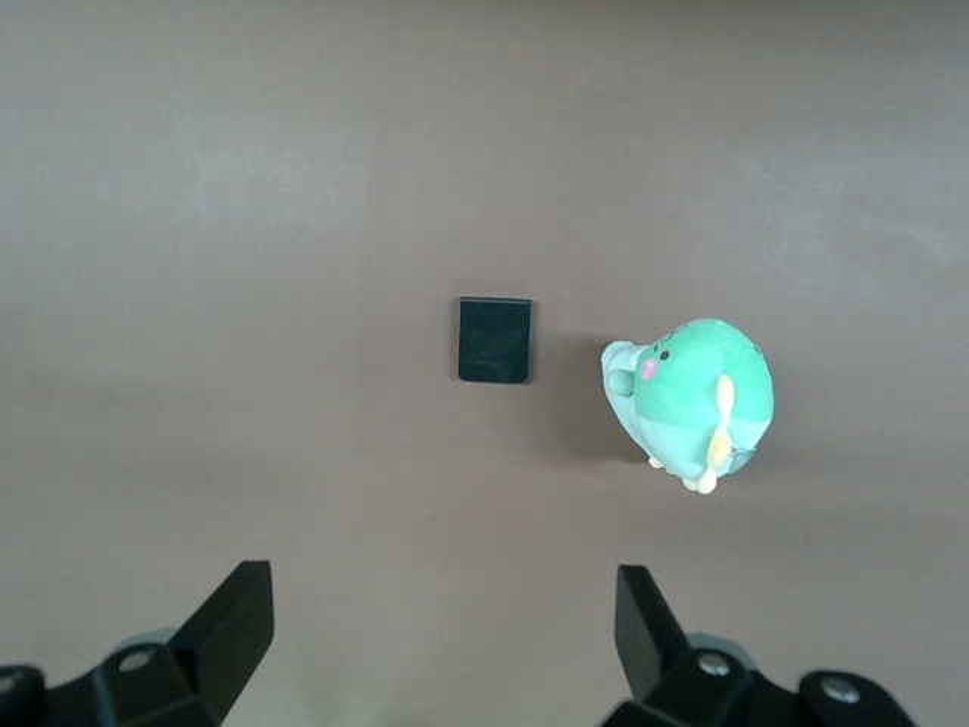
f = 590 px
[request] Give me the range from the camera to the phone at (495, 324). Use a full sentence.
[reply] The z-distance from the camera to the phone at (495, 324) is 58.8 centimeters.
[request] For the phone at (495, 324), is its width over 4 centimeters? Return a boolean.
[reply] true
